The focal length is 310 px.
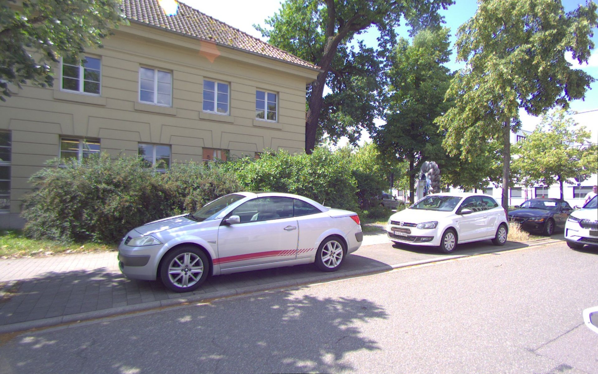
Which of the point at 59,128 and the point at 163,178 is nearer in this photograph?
the point at 163,178

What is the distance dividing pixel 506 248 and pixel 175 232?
328 inches

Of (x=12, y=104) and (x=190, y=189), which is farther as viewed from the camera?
(x=12, y=104)

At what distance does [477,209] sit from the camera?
8.38m

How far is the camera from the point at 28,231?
8.07 metres

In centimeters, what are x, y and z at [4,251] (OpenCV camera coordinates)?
(-623, 125, 644)

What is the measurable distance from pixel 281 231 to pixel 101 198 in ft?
18.4

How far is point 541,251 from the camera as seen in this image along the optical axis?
25.3ft

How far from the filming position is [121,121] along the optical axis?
12.4 meters

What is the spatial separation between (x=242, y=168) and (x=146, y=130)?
17.2 ft

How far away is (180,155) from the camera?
1353 centimetres

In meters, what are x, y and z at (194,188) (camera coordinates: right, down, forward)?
(-3.17, -0.02, 9.14)

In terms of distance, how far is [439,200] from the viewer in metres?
9.57

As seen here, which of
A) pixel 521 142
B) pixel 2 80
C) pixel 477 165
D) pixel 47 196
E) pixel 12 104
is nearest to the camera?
pixel 2 80

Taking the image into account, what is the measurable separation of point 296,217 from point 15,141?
37.9ft

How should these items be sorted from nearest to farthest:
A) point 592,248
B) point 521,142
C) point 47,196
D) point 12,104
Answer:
point 47,196
point 592,248
point 12,104
point 521,142

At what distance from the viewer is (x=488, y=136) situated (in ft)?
39.2

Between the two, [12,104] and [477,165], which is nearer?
[12,104]

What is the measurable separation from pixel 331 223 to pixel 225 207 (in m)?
1.94

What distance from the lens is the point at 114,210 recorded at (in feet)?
24.0

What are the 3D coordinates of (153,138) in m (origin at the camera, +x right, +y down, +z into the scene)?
(-6.25, -2.05, 12.98)

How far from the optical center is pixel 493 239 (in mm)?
8690

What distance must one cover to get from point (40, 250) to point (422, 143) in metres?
21.0
